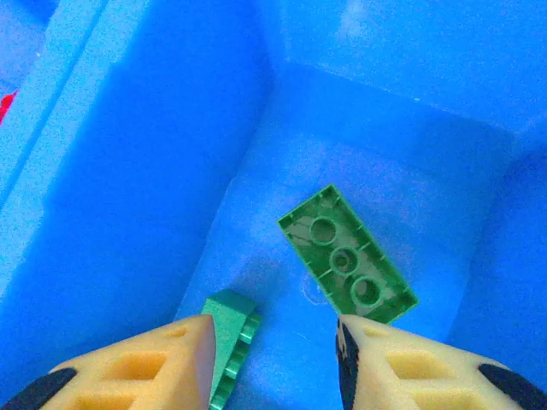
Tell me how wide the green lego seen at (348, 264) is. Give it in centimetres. About 3.0 centimetres
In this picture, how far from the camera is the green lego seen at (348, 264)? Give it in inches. About 5.8 inches
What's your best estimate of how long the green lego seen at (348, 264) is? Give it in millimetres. About 62 millimetres
